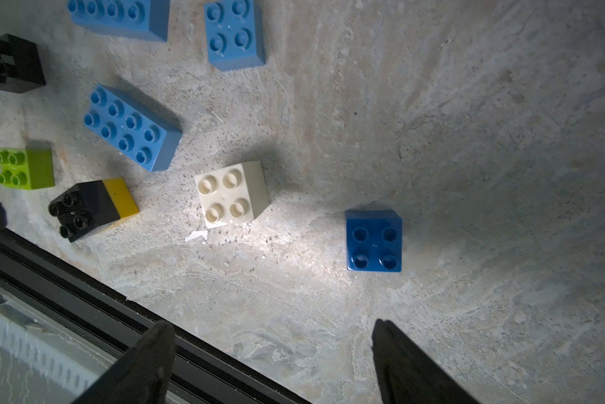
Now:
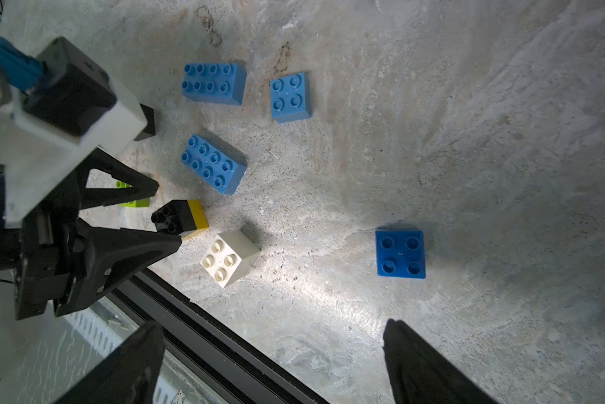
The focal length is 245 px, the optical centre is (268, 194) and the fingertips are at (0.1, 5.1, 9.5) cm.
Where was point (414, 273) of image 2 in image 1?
[390, 268]
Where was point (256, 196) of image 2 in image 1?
[198, 172]
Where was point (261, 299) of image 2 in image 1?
[213, 294]
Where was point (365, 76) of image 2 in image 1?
[338, 6]
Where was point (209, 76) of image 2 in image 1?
out of view
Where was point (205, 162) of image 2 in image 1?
[120, 128]
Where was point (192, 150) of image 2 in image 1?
[99, 110]
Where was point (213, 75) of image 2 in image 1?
out of view
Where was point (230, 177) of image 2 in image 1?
[158, 149]
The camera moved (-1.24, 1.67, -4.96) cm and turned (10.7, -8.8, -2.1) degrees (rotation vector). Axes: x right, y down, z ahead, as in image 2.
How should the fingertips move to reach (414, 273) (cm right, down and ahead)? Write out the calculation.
Match in image 1: (390, 268)
Lens distortion: small
Corrected for the turn = (390, 268) rotated by (-10.7, 8.8, 2.1) degrees = (451, 339)
Shift in y = 339 − 273 = 66 px
Pixels from centre = 339 − 194 = 145 px
Depth = (focal length × move down − pixels from centre × move ahead) ÷ shift = (245 × 1.67 − 145 × (-4.96)) ÷ 66 = (409.15 − (-719.2)) ÷ 66 = 1128.35 ÷ 66 = 17.1 cm
Right of the camera ≈ 10.2 cm
Down from the camera ≈ 5.1 cm
From the fingertips = (right, down, depth) − fingertips = (10.2, 5.1, 17.1) − (0.1, 5.1, 9.5) = (10.1, 0.0, 7.6) cm
Between the fingers? no
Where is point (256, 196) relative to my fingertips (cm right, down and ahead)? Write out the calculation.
Match in image 1: (198, 172)
Lens distortion: small, but non-square pixels can throw off triangulation
Depth ≈ 23.8 cm
Right of the camera = (x − centre x) × depth ÷ focal length = (256 − 268) × 23.8 ÷ 245 = -1.2 cm
Down from the camera = (y − centre y) × depth ÷ focal length = (196 − 194) × 23.8 ÷ 245 = 0.2 cm
From the fingertips = (right, down, depth) − fingertips = (-1.2, 0.2, 23.8) − (0.1, 5.1, 9.5) = (-1.3, -4.9, 14.3) cm
Between the fingers? no
